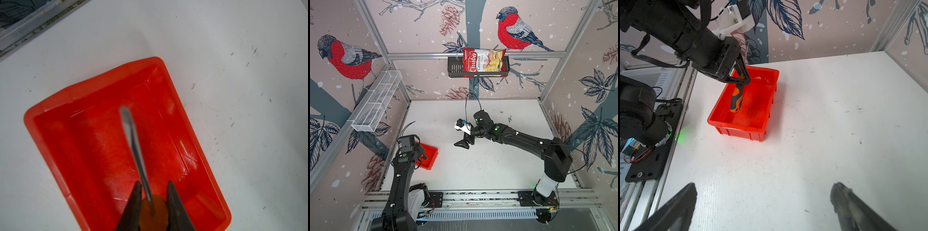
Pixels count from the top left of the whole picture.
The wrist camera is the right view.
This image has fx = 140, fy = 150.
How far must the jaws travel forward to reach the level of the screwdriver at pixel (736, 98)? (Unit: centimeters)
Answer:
approximately 22.1 centimeters
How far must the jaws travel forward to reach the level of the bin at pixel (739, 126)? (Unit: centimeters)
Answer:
approximately 18.7 centimeters
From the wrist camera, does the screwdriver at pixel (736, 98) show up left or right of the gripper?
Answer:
left
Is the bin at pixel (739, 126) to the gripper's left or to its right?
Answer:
left
